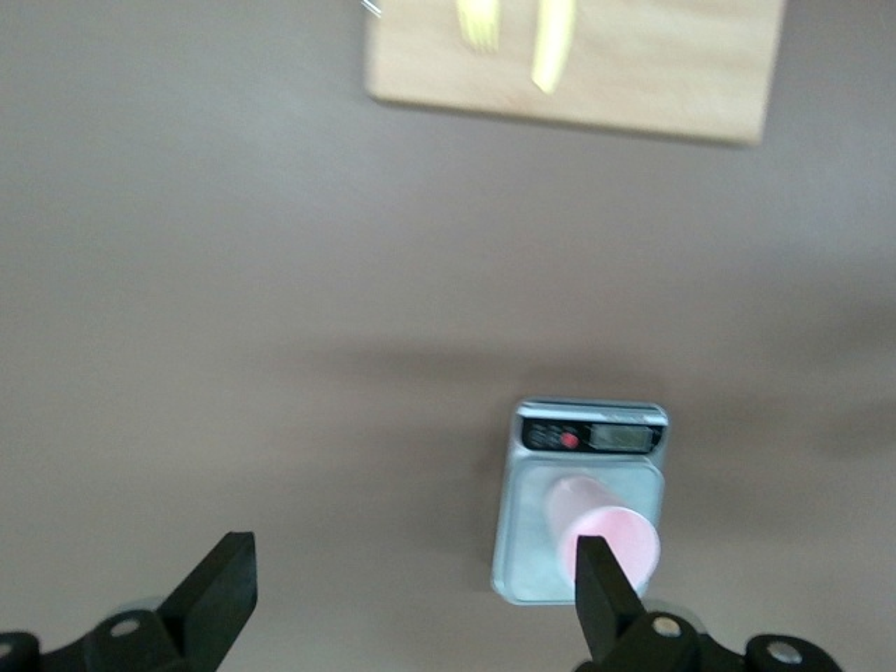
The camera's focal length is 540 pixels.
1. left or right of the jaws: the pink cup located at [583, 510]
Should be right.
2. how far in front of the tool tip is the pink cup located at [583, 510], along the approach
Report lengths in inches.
That'd be 10 inches.
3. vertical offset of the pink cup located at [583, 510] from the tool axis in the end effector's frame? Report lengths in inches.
Shift 4 inches down.
